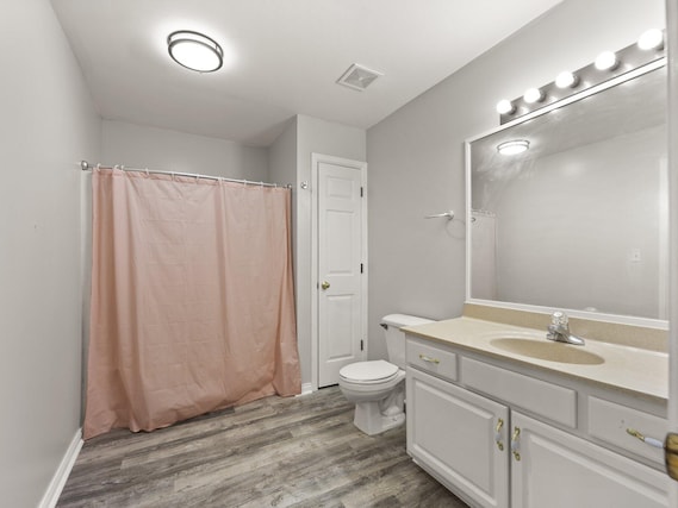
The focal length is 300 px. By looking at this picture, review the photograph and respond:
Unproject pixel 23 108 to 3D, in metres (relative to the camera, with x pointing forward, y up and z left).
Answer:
(1.22, 0.58, 1.26)

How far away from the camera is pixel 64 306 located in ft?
5.74

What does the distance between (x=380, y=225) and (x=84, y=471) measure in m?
2.58

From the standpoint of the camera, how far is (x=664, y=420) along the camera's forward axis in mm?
852

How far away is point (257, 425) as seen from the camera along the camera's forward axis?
218cm

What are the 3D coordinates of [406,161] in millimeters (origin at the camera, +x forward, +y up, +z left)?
(2477, 759, -556)

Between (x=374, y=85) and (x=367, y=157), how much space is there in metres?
0.80

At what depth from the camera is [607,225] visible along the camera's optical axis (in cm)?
137

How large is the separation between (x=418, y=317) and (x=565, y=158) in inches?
53.6

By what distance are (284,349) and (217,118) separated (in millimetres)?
2129

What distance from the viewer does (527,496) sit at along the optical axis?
114cm

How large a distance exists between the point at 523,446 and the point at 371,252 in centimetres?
194

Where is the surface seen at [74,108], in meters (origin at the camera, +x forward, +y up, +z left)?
(1.88, 0.90, 1.64)

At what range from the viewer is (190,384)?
2306mm

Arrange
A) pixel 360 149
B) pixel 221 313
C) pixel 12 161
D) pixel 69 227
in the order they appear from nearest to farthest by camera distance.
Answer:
pixel 12 161 → pixel 69 227 → pixel 221 313 → pixel 360 149

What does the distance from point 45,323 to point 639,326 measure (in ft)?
8.64

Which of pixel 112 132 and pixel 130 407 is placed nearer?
pixel 130 407

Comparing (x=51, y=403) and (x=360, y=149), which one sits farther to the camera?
(x=360, y=149)

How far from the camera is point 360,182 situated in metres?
2.93

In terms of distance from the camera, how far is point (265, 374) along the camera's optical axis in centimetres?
263

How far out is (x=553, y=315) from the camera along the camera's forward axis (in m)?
1.43

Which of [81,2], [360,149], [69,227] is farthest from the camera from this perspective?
[360,149]

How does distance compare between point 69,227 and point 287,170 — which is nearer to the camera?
point 69,227
